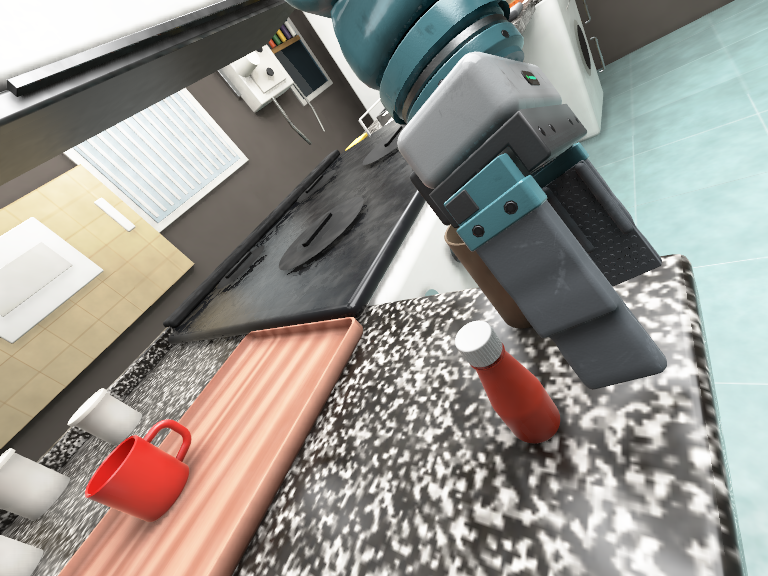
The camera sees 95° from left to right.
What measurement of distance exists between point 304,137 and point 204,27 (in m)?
2.24

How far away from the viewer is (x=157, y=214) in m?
2.36

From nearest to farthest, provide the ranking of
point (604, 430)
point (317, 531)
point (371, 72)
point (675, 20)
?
point (371, 72), point (604, 430), point (317, 531), point (675, 20)

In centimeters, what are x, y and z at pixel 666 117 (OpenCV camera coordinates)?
(155.6, -93.9, 192.9)

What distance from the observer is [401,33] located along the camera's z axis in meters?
0.15

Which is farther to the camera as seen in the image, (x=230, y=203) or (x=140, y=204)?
(x=230, y=203)

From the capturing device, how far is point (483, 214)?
0.13 metres

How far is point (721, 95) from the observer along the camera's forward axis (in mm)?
1785

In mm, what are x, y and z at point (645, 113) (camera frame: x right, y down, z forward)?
(1552, -1036, 2079)

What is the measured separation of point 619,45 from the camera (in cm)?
281.2

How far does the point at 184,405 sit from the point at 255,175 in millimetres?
2681

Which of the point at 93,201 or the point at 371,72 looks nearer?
the point at 371,72

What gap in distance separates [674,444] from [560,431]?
61 millimetres

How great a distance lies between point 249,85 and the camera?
2.88 metres

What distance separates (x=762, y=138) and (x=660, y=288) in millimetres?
1886

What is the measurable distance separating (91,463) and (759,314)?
5.770 ft

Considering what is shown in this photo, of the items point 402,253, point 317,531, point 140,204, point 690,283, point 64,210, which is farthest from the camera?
point 140,204

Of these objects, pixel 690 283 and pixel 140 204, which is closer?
pixel 690 283

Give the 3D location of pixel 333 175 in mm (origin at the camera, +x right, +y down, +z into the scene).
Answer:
(-202, -451, 1404)

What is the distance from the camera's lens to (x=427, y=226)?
2.122ft

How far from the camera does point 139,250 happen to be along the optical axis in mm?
2256

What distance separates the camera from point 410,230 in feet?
2.10

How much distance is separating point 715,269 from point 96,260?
2.97 m
